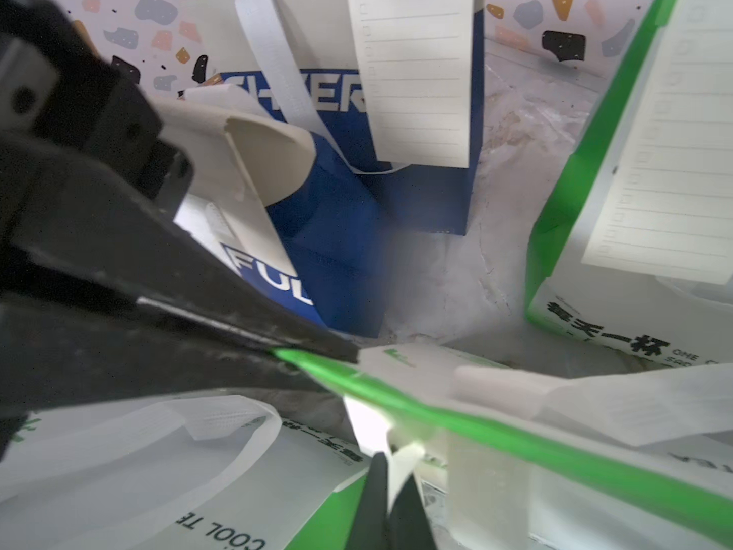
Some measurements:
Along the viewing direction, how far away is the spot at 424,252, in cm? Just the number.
37
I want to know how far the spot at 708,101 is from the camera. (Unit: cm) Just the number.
13
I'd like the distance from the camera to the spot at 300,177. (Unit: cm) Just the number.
20
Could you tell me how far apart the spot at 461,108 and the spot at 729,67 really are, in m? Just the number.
0.12
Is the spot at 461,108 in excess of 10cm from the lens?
Yes
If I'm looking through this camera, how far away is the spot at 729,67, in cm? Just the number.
12
